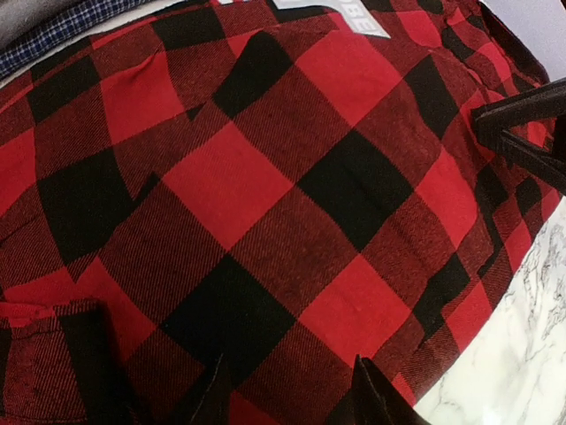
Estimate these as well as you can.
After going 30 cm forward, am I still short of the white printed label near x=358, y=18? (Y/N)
N.
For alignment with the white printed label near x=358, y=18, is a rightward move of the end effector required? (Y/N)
Y.
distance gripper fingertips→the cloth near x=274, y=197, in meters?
~0.066 m.
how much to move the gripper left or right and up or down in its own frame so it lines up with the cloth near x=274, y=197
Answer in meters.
0.007 m to the left / 0.046 m up.
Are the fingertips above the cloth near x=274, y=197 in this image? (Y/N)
N.
